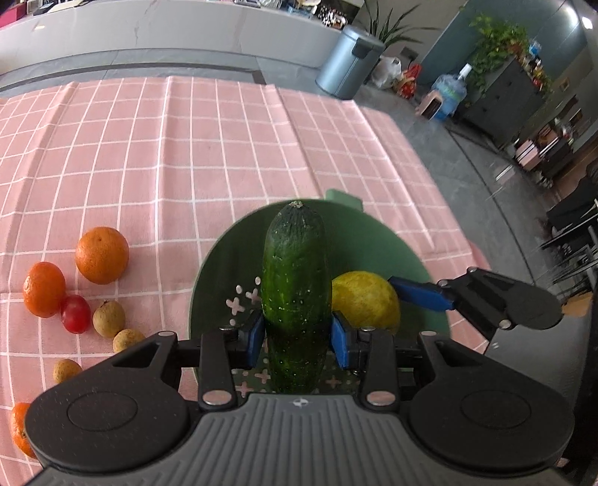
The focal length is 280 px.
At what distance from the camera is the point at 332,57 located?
121.5 centimetres

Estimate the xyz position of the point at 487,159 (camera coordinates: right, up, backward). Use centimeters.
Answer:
(176.1, 84.8, -208.4)

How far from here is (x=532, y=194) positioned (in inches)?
97.10

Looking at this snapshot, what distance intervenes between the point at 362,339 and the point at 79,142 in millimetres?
349

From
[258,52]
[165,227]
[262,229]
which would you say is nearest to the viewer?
[262,229]

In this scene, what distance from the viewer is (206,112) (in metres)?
0.326

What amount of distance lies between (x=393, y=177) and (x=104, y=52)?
1561 millimetres

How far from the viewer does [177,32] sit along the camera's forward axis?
3.294ft

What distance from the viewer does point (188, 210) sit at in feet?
0.820

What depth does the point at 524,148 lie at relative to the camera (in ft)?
8.609

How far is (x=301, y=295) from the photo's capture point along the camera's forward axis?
114 millimetres

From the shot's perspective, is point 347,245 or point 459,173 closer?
point 347,245

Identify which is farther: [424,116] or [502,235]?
[424,116]

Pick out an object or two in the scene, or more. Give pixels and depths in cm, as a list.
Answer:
- dark green cucumber (295,295): 11.4 cm

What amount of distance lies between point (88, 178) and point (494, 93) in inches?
112.83

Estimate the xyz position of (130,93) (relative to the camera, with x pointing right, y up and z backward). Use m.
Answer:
(-0.241, 0.223, -0.295)

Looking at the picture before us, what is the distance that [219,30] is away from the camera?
108.3 cm

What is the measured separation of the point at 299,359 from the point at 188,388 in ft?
0.356
